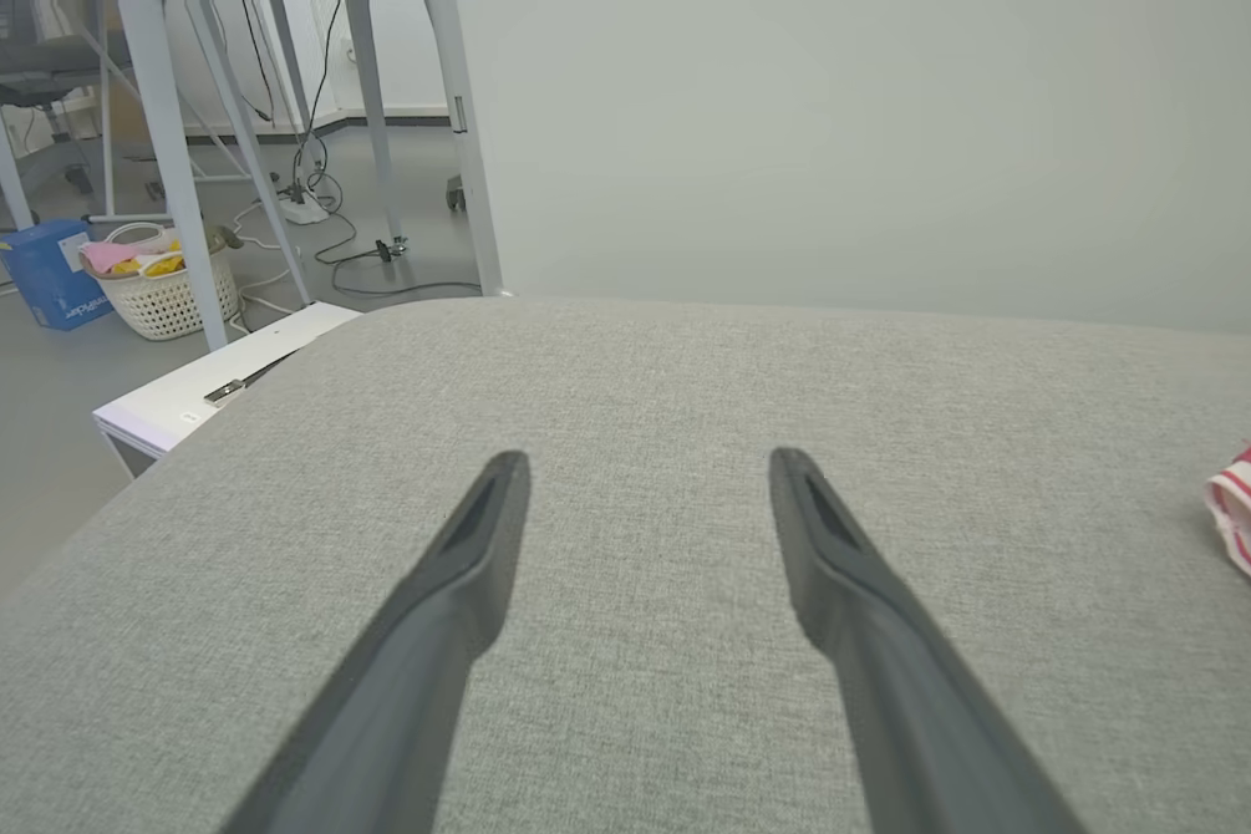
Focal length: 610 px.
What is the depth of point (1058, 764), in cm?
16.9
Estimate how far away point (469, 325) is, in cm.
42.4
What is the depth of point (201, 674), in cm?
21.1
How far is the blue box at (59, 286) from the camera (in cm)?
127.1
